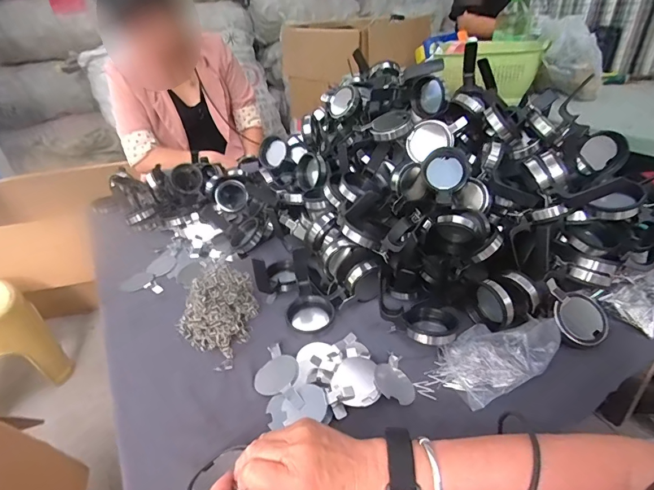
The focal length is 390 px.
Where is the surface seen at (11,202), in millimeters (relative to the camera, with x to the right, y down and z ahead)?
(-1308, -176, 1616)

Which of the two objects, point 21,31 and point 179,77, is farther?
point 21,31

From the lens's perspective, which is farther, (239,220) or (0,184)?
(0,184)

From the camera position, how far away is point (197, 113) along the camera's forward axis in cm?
123.1

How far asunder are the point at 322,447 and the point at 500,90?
843 mm

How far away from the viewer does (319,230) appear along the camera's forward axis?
0.617 metres

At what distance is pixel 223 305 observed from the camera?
0.565m

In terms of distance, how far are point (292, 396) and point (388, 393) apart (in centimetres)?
11.3

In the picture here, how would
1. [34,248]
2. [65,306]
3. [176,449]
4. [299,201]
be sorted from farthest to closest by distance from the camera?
[65,306] > [34,248] > [299,201] > [176,449]

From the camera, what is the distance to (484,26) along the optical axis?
55.38 inches

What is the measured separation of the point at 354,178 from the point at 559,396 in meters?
0.771

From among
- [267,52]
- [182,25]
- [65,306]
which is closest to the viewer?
[182,25]

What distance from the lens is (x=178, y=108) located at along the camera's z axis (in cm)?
120.2

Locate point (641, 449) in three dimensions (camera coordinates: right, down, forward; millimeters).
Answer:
(240, 156, 298)

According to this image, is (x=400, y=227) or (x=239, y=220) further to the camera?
(x=239, y=220)

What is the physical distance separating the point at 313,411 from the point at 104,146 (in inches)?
81.06

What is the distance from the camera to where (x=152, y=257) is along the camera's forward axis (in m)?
0.748

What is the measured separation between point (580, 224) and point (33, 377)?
4.558 feet

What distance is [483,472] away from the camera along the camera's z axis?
0.317 metres

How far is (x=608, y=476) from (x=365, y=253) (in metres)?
0.369

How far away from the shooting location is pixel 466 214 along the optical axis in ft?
1.835

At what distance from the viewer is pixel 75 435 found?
95.6 cm

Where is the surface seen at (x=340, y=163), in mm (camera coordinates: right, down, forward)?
(26, -150, 721)
